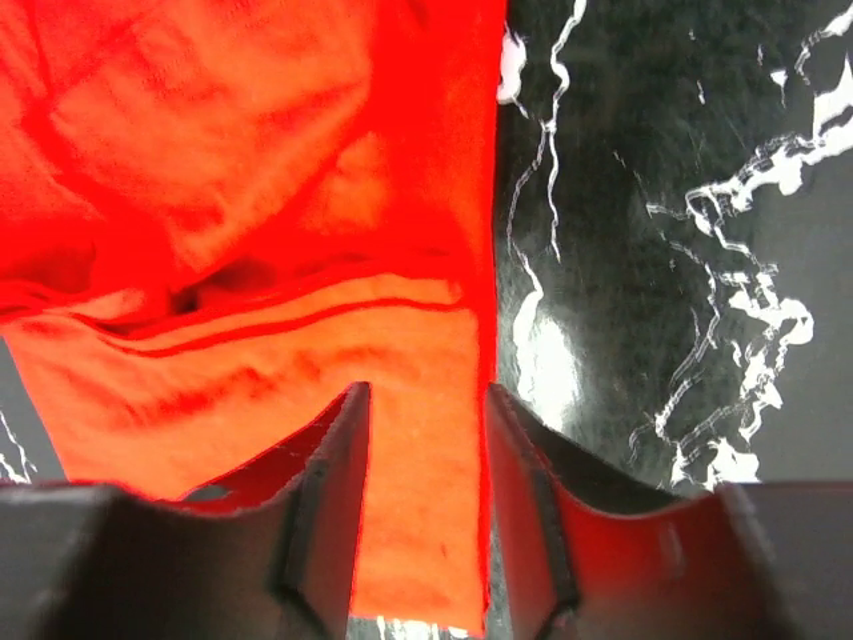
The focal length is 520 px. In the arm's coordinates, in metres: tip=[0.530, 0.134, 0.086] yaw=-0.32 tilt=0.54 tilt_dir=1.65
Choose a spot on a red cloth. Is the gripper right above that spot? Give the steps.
Red cloth: pixel (247, 186)
Going straight down, the gripper lands at: (462, 319)
Error right in the picture ≈ -0.081 m
Error up in the picture ≈ 0.050 m
Picture right, in the arm's axes = (cos(yaw), sin(yaw)) = (cos(-0.32), sin(-0.32)) = (0.949, -0.315)
Picture up, in the arm's axes = (-sin(yaw), cos(yaw)) = (0.315, 0.949)
Move = error right × picture right + error up × picture up = -0.081 × (0.949, -0.315) + 0.050 × (0.315, 0.949) = (-0.061, 0.073) m
Target = tip + move = (0.530, 0.134) + (-0.061, 0.073) = (0.469, 0.207) m
Length of the move = √((-0.061)² + 0.073²) = 0.095 m
Lined up (within 0.02 m)? 0.095 ≥ 0.02, so no
